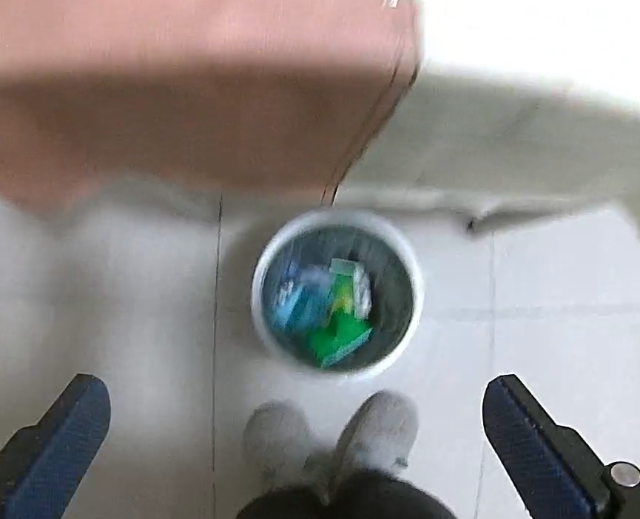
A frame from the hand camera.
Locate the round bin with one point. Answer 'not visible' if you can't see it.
(268,328)
